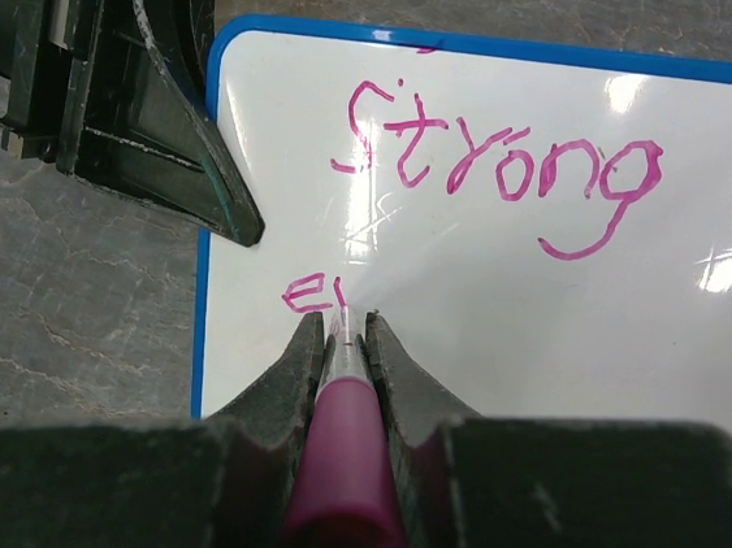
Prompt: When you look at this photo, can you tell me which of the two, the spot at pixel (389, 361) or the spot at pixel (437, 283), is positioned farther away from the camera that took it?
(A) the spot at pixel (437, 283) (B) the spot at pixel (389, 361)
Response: (A) the spot at pixel (437, 283)

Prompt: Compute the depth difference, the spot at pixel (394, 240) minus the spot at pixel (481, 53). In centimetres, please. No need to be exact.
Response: 3 cm

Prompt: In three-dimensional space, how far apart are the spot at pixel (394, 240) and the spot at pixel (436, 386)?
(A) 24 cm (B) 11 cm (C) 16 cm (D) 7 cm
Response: (B) 11 cm

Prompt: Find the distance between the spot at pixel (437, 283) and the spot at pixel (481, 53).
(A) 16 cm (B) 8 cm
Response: (B) 8 cm

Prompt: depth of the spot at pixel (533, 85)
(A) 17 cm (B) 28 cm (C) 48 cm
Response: (A) 17 cm

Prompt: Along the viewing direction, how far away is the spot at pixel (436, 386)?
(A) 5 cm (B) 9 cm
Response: (B) 9 cm

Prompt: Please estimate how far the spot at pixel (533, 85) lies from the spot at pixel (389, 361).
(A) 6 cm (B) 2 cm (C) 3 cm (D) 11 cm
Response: (D) 11 cm

